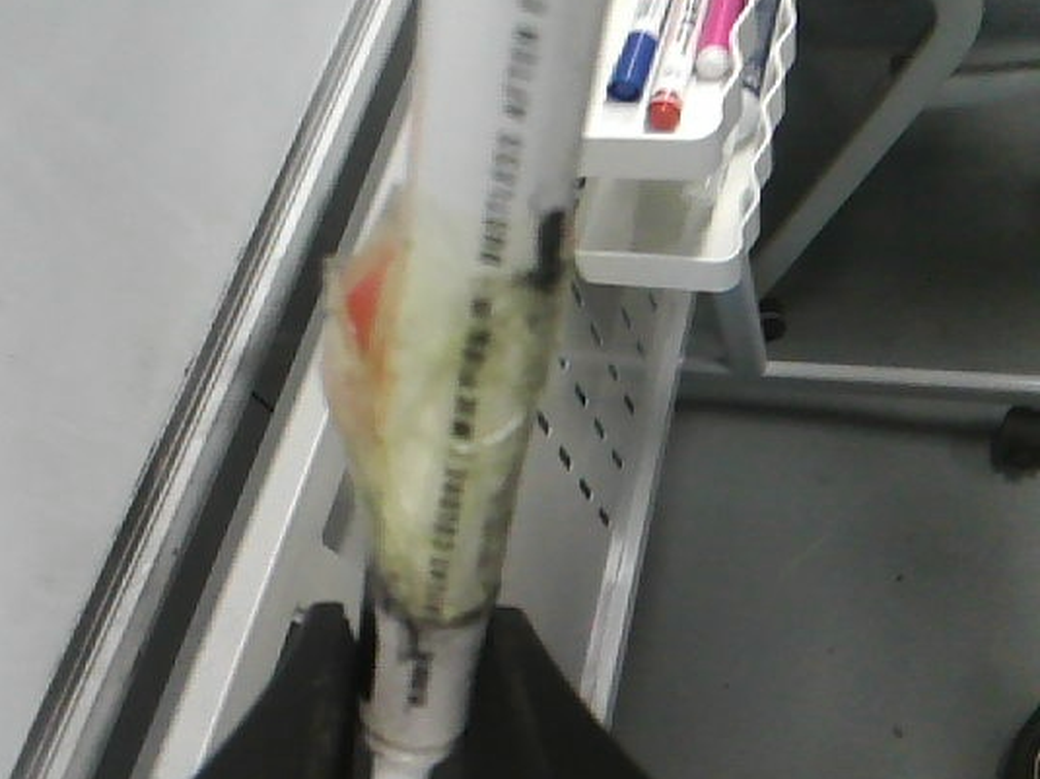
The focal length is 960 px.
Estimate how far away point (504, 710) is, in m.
0.089
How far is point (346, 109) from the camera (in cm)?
28.2
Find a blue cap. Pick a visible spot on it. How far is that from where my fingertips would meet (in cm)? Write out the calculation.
Where the fingertips would meet: pixel (416, 676), depth ~ 11.6 cm
Blue cap: pixel (636, 59), depth ~ 43.2 cm
Ahead = object depth - fingertip depth = 43.2 - 11.6 = 31.6 cm
Right of the fingertips ~ 9.8 cm
Down from the fingertips ~ -18.8 cm
Straight-line distance = sqrt(ahead**2 + right**2 + down**2) = sqrt(31.6**2 + 9.8**2 + (-18.8)**2) = 38.1 cm
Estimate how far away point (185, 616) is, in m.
0.248
